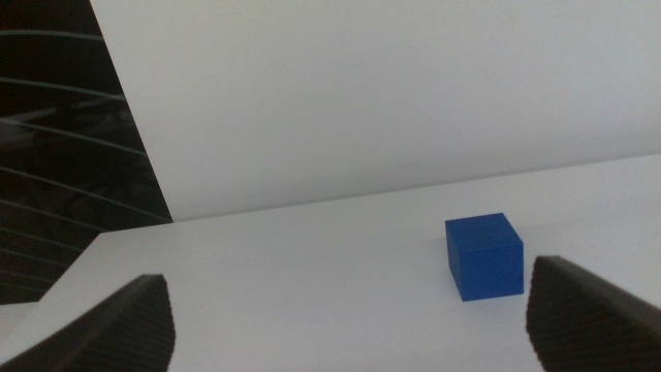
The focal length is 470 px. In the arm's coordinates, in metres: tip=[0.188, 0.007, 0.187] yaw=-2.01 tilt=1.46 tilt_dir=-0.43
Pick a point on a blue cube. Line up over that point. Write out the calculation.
Blue cube: at (484, 254)
Spot straight below the gripper: below the picture
Error right in the picture ≈ 0.100 m
Error up in the picture ≈ 0.211 m
Picture right, in the arm's axes = (cos(yaw), sin(yaw)) = (cos(-2.01), sin(-2.01)) = (-0.425, -0.905)
Picture up, in the arm's axes = (-sin(yaw), cos(yaw)) = (0.905, -0.425)
Move = error right × picture right + error up × picture up = 0.100 × (-0.425, -0.905) + 0.211 × (0.905, -0.425) = (0.148, -0.180) m
Target = tip + move = (0.188, 0.007) + (0.148, -0.180) = (0.336, -0.173) m
Length of the move = √(0.148² + (-0.180)²) = 0.233 m
Lined up before the move (within 0.02 m)? 0.233 ≥ 0.02, so no
